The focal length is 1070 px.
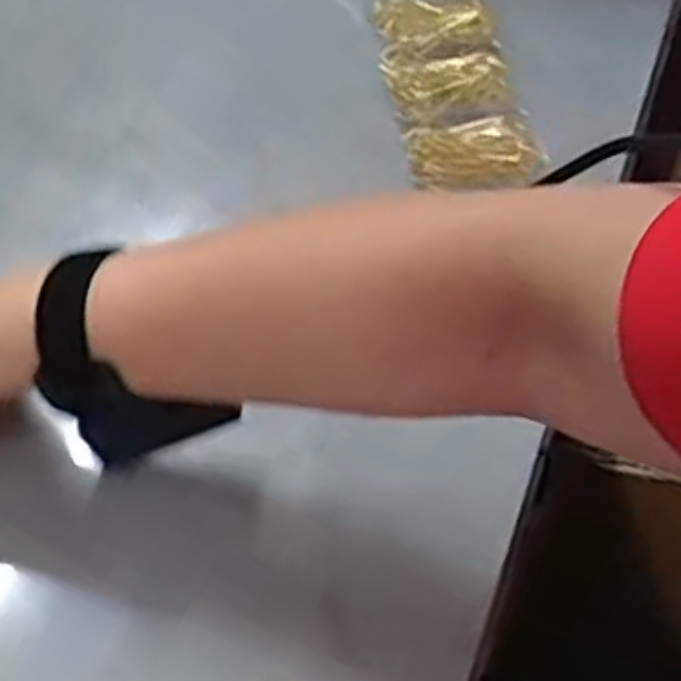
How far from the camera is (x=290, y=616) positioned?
17.51 inches

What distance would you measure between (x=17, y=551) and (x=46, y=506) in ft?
0.08

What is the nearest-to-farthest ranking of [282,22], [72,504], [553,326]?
[553,326], [72,504], [282,22]

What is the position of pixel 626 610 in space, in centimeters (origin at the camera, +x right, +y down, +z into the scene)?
(16.7, 15.8, 64.2)

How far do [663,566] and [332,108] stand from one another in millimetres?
338

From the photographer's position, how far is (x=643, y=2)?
0.75m

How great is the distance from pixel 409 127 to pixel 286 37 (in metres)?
0.14

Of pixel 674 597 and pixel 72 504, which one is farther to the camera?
pixel 674 597

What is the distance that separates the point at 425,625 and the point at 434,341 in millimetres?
142

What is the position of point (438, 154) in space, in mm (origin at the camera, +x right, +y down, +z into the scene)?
(55, -106, 619)

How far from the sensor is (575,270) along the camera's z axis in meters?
0.34

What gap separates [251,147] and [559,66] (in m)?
0.21

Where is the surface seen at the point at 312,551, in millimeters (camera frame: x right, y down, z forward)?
(-12, 90, 456)

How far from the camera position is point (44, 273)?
40.1 cm

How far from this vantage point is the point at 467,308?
348 millimetres

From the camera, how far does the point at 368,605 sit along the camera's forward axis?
0.44 m

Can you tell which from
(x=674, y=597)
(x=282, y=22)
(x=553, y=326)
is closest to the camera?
(x=553, y=326)

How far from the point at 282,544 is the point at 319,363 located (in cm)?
11.9

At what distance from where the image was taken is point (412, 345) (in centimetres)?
35.8

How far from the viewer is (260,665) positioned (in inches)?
16.88

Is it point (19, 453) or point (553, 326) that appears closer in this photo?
point (553, 326)

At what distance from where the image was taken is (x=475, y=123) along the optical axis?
2.073 feet
